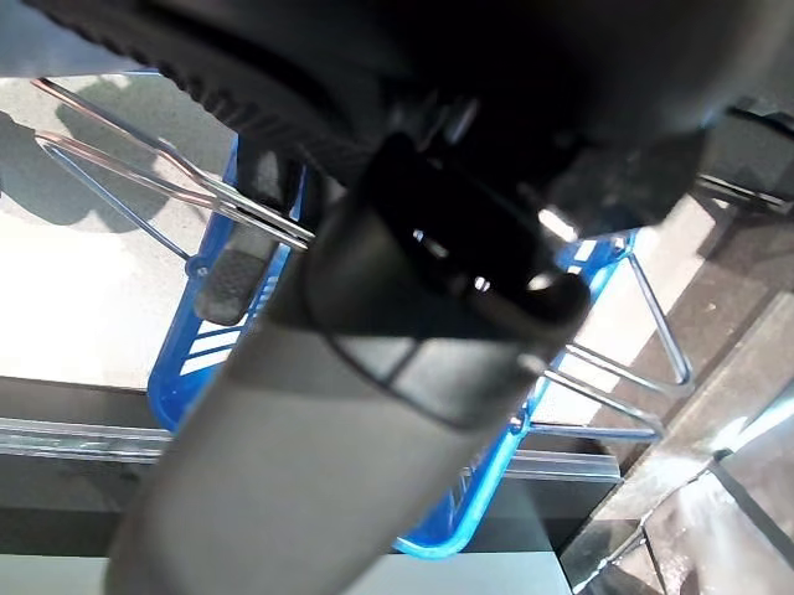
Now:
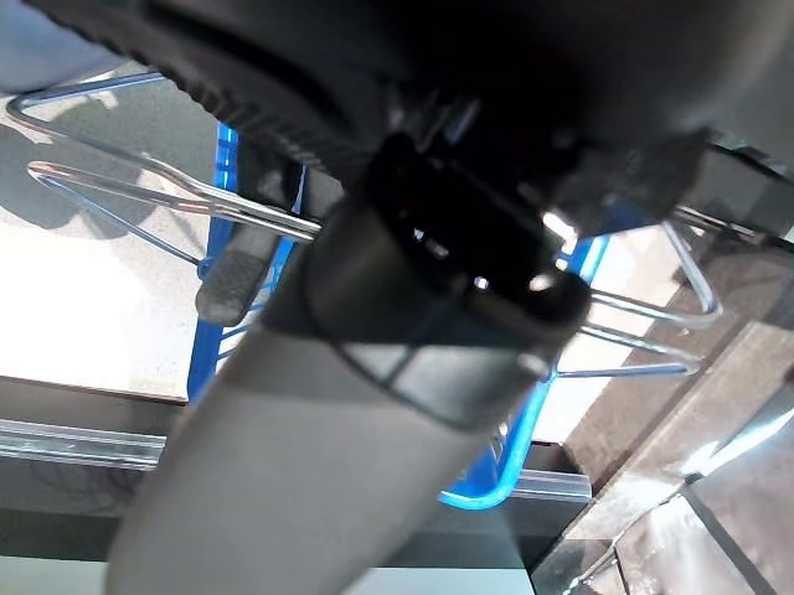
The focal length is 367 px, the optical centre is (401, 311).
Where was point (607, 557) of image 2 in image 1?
[635, 536]
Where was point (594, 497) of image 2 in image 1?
[623, 477]
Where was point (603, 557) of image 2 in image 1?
[631, 537]
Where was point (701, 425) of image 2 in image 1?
[730, 401]
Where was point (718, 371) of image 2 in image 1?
[748, 345]
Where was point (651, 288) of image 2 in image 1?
[675, 263]
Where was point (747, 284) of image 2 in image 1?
[774, 255]
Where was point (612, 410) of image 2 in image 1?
[637, 390]
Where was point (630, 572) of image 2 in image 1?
[660, 550]
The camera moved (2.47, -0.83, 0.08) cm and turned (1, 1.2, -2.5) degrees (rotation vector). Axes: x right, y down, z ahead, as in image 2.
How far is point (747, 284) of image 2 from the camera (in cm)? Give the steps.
Match in image 1: (774, 255)
Lens distortion: too large to triangulate
Depth by eye ≈ 52.7 cm
